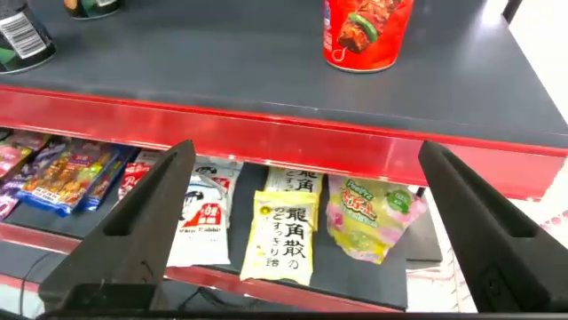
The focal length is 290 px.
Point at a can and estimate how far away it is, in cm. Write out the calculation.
Position in the image: (366, 23)
Opposite edges: (324, 36), (402, 36)
Size in the image = 402 - 324 = 78 px
Actual size ≈ 5.9 cm
Distance = focal length × actual size / size in the image = 290 × 5.9 / 78 = 21.9 cm
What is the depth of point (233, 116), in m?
0.21
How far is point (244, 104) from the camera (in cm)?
21.6
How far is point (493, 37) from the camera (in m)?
0.27
